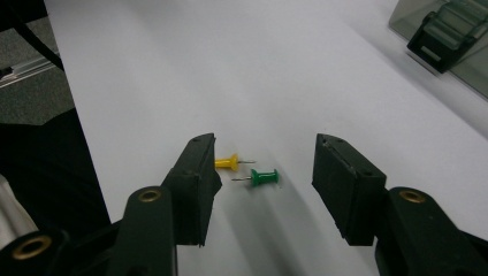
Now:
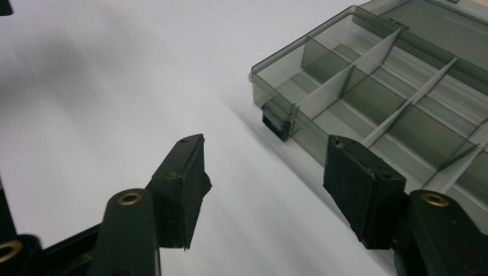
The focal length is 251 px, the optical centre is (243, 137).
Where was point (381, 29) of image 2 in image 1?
out of view
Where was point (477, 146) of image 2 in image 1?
out of view
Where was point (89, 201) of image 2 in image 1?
[174, 122]
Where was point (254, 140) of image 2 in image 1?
[393, 71]
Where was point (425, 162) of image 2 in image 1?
out of view
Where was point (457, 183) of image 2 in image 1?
out of view
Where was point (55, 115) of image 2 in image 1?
[130, 23]
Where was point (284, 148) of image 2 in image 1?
[438, 84]
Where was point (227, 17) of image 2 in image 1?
out of view
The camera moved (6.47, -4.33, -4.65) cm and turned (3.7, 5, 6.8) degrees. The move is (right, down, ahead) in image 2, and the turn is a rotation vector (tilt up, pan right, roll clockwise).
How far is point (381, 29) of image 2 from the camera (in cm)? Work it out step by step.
In image 1: out of view, so can't triangulate
Depth ≈ 22.6 cm
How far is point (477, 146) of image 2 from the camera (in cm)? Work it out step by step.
In image 1: out of view, so can't triangulate
Depth ≈ 15.3 cm
